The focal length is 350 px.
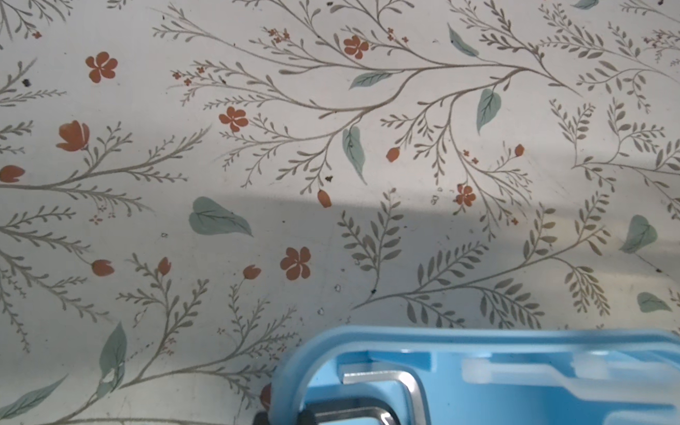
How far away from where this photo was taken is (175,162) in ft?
0.56

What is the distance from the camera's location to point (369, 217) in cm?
19.7

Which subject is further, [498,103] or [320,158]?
[498,103]

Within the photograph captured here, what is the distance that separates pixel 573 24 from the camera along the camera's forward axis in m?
0.29

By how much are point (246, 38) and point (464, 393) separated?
20.9cm

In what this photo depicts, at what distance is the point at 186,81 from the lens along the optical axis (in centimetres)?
18.5

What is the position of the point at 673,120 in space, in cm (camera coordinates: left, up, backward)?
(-22.7, 5.9, -29.1)

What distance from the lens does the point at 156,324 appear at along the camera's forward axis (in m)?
0.15

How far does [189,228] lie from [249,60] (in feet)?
0.33

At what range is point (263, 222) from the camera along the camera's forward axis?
6.96 inches

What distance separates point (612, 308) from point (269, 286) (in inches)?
7.88

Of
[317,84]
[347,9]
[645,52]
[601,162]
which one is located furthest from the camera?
[645,52]

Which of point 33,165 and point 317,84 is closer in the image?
point 33,165

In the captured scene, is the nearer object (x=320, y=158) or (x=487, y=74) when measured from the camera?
(x=320, y=158)

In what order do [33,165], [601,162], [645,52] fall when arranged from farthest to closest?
[645,52], [601,162], [33,165]

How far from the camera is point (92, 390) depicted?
0.13m

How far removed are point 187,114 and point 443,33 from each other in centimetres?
17.4

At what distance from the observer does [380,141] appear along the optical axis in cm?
21.2

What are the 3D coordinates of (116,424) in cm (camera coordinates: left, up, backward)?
(9.6, -8.5, -13.1)

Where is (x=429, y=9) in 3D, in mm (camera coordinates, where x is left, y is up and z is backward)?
(-56, 125, -253)

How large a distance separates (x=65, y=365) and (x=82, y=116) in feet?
0.37

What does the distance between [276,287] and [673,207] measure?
0.27 m

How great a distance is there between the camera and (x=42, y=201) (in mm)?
145
